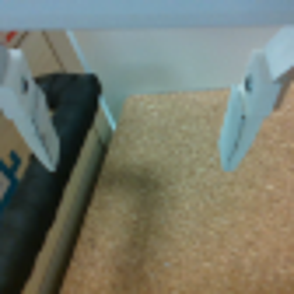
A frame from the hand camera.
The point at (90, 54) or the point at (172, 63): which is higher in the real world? point at (90, 54)
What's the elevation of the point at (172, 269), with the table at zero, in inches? 0.0
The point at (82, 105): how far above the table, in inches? 6.1
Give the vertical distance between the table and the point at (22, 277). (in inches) 5.7
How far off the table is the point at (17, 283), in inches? 5.8
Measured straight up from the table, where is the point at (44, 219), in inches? 5.9
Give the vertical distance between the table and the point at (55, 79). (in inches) 6.2
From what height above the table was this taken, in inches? 12.9
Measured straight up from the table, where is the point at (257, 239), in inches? 0.0
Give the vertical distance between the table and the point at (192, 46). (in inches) 2.3
